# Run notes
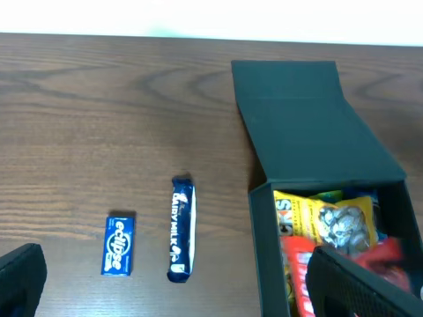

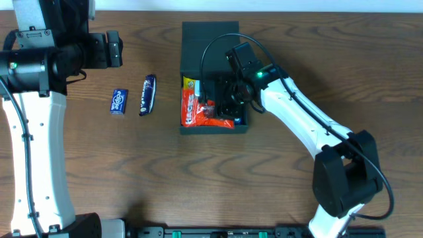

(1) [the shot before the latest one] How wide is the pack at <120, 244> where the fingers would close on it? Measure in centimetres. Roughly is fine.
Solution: 4 centimeters
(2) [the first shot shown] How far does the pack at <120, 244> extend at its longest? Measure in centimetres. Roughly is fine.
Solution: 8 centimeters
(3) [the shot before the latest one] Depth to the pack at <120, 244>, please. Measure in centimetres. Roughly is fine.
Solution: 39 centimeters
